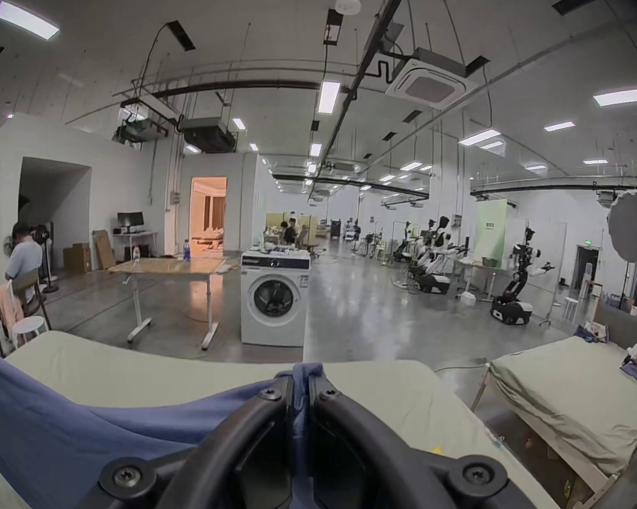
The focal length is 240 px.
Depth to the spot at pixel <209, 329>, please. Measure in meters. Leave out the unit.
1.98
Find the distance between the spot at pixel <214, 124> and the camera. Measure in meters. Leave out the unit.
4.74
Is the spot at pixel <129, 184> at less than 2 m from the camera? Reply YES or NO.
NO
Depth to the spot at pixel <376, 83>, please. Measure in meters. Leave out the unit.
5.30
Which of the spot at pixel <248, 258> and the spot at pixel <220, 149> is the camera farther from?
spot at pixel <220, 149>
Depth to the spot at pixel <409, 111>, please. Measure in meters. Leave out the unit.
6.66
